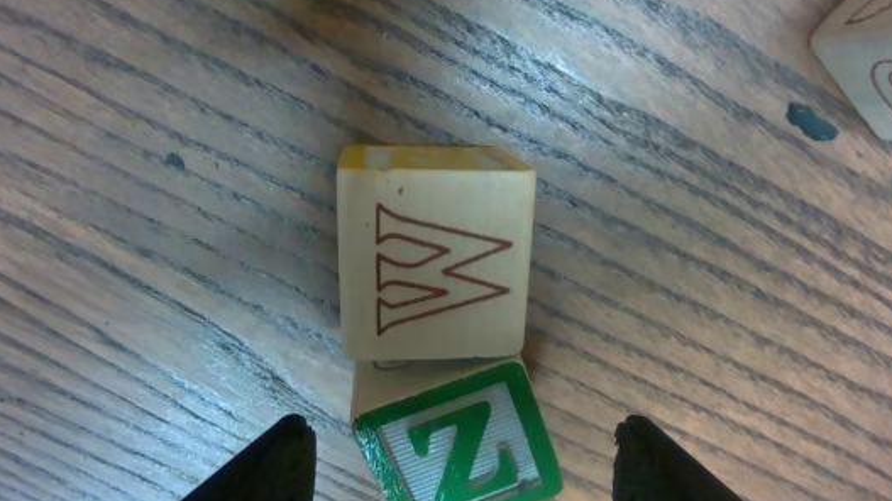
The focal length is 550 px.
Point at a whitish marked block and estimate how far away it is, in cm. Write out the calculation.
Pixel: (449, 427)
Opposite edges: (368, 461), (536, 402)
Apparent span = sqrt((536 - 368)^2 + (461 - 402)^2) = 178 px
Physical span: about 3.0 cm
Depth = focal length * physical span / apparent span = 550 * 3.0 / 178 = 9.3 cm
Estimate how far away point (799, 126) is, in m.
0.11
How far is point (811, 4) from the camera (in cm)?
10.7
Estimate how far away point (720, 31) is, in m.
0.11
